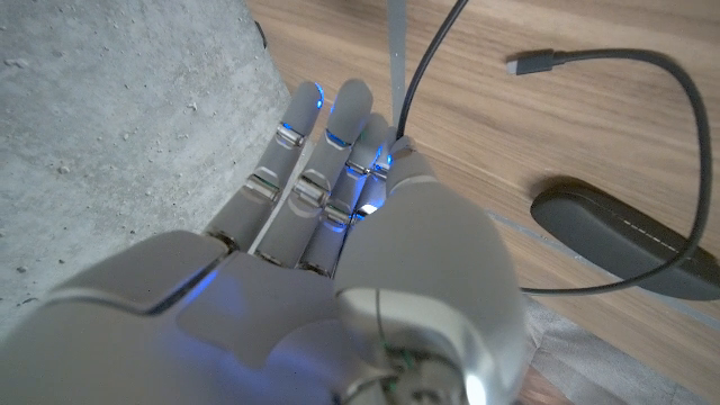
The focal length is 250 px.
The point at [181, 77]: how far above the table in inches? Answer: approximately 4.6 inches
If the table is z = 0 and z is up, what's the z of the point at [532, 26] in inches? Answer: approximately 0.0 inches
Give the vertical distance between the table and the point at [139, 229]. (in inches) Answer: approximately 11.5 inches
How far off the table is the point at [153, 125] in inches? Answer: approximately 7.0 inches
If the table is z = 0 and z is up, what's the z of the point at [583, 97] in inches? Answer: approximately 0.0 inches
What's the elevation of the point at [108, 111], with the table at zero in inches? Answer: approximately 7.7 inches
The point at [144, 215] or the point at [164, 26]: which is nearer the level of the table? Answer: the point at [164, 26]
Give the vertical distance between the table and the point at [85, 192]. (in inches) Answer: approximately 10.8 inches
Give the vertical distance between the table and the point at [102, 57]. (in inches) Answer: approximately 6.3 inches
